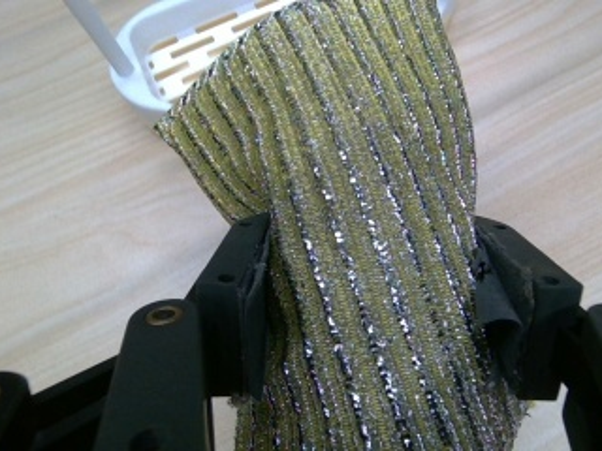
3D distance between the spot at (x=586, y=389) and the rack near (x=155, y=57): 21 cm
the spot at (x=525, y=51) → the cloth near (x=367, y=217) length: 16 cm
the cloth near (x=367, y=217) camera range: 9 cm
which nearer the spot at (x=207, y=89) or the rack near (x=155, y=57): The spot at (x=207, y=89)
